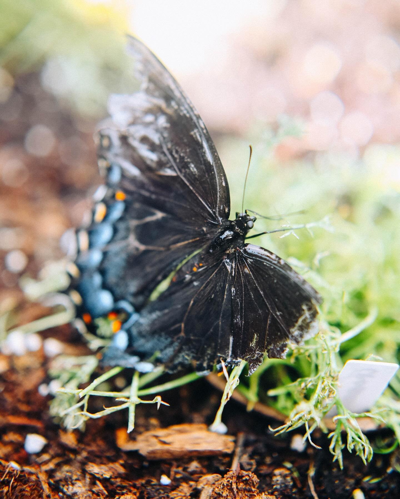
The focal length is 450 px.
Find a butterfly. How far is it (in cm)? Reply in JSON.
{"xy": [179, 242], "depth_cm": 12.2}
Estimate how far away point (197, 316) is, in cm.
11.1
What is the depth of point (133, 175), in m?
0.124
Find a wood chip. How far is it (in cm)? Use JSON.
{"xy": [177, 442], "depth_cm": 11.3}
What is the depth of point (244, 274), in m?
0.104
